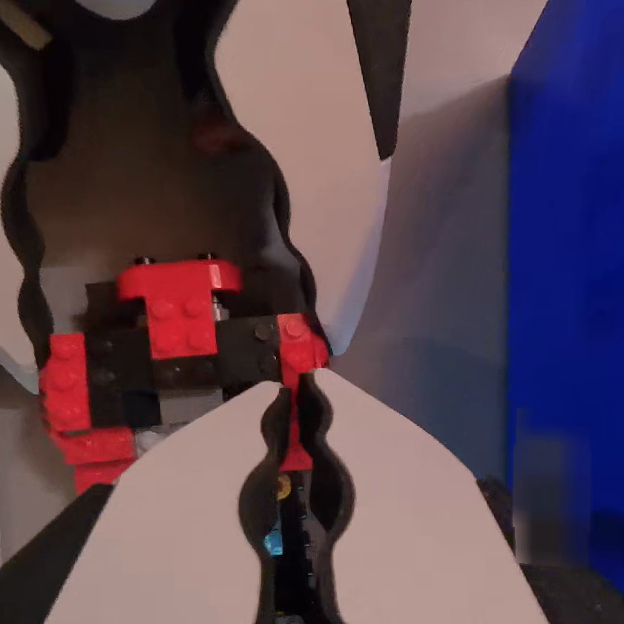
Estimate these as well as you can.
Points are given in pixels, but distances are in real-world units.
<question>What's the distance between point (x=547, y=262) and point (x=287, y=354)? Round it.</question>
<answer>7 cm.</answer>
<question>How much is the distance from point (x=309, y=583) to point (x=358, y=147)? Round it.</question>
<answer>11 cm.</answer>
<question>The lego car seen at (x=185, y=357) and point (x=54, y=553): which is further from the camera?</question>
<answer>The lego car seen at (x=185, y=357).</answer>
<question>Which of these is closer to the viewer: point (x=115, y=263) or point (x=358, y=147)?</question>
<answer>Point (x=358, y=147).</answer>
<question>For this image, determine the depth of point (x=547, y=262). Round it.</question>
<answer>15 cm.</answer>
